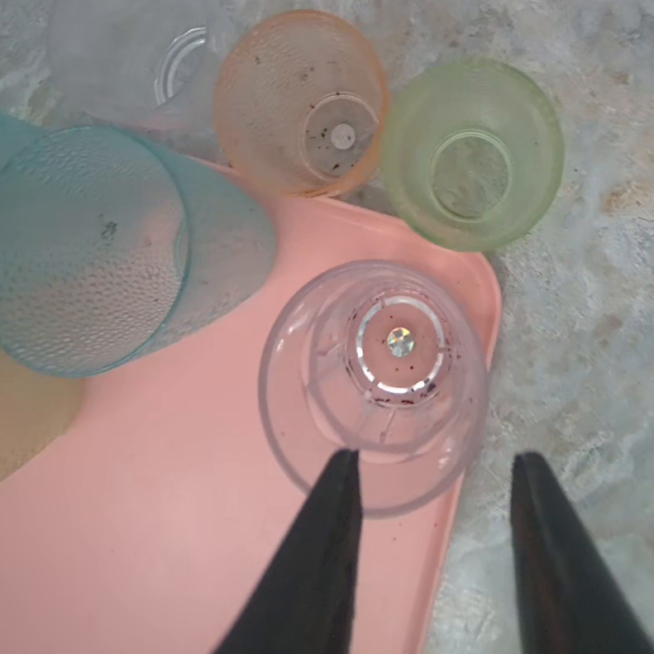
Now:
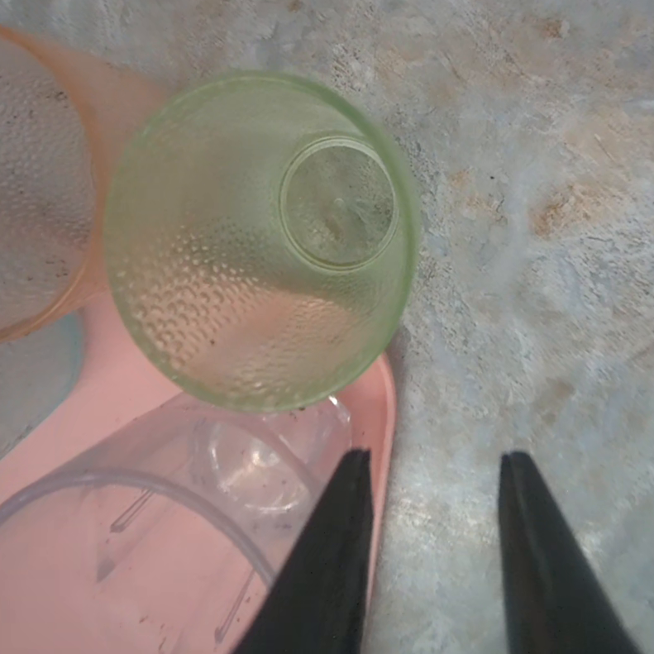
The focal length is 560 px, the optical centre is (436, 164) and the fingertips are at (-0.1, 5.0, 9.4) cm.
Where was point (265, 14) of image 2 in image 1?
[433, 47]
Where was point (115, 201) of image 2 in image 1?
[384, 129]
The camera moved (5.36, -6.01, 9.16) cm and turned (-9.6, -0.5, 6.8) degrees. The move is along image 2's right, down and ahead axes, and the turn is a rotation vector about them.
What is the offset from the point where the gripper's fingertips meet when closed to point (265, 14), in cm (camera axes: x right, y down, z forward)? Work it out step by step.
Match in image 1: (433, 47)
Lens distortion: small
With the camera's turn undone = (433, 47) rotated by (9.6, 0.5, -6.8) degrees = (418, -54)
Shift in x = 418 − 265 = 153 px
Pixels from centre = 418 − 436 = -18 px
Depth = (focal length × move right − pixels from centre × move ahead) / shift = (560 × 5.36 − (-18) × 9.16) / 153 = (3001.6 − (-164.88)) / 153 = 3166.48 / 153 = 20.7 cm
Right of the camera ≈ -6.3 cm
Down from the camera ≈ -5.2 cm
Offset = (right, down, depth) − fingertips = (-6.3, -5.2, 20.7) − (-0.1, 5.0, 9.4) = (-6.2, -10.2, 11.3) cm
Between the fingers? no
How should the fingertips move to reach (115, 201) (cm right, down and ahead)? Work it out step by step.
Match in image 1: (384, 129)
Lens distortion: small
With the camera's turn undone = (384, 129) rotated by (9.6, 0.5, -6.8) degrees = (378, 40)
Shift in x = 378 − 115 = 263 px
Pixels from centre = 378 − 436 = -58 px
Depth = (focal length × move right − pixels from centre × move ahead) / shift = (560 × 5.36 − (-58) × 9.16) / 263 = (3001.6 − (-531.28)) / 263 = 3532.88 / 263 = 13.4 cm
Right of the camera = (x − centre x) × depth / focal length = (115 − 436) × 13.4 / 560 = -7.7 cm
Down from the camera = (y − centre y) × depth / focal length = (201 − 164) × 13.4 / 560 = 0.9 cm
Offset = (right, down, depth) − fingertips = (-7.7, 0.9, 13.4) − (-0.1, 5.0, 9.4) = (-7.6, -4.1, 4.0) cm
Between the fingers? no
